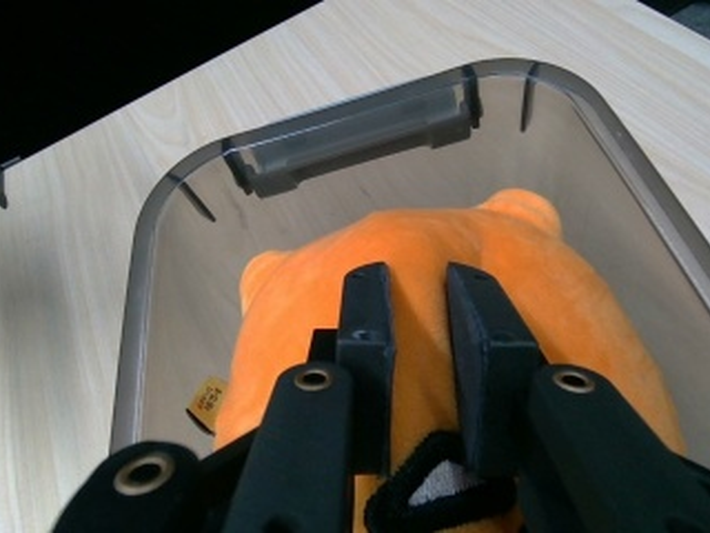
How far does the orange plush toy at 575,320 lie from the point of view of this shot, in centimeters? Around 9.4 centimeters.
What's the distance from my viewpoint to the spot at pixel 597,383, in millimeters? Around 66 millimeters.
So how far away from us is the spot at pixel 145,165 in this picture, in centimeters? Around 38.9 centimeters.
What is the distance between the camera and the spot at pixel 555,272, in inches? Around 4.0 inches.
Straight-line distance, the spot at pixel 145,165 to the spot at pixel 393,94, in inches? Around 10.9 inches.
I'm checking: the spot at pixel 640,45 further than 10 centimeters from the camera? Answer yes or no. Yes.
